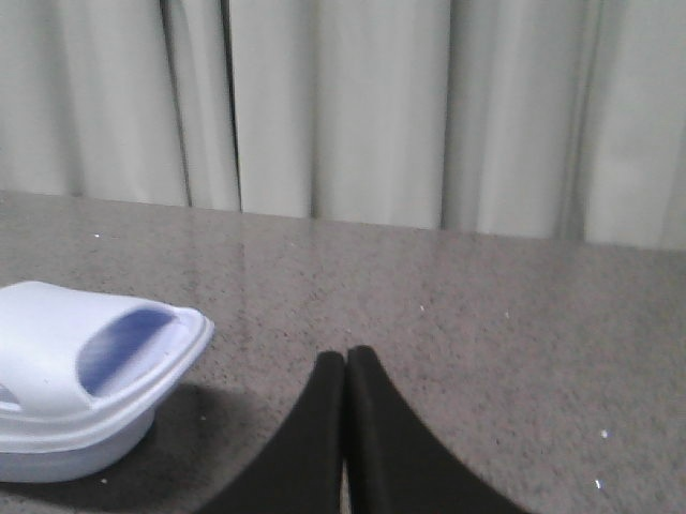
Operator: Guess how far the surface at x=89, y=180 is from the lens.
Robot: 29.8 inches
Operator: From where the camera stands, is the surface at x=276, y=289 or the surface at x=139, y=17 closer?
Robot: the surface at x=276, y=289
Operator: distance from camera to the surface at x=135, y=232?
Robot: 24.5 inches
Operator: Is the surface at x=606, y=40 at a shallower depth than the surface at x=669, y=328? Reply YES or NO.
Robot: NO
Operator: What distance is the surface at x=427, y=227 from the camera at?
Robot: 25.6 inches
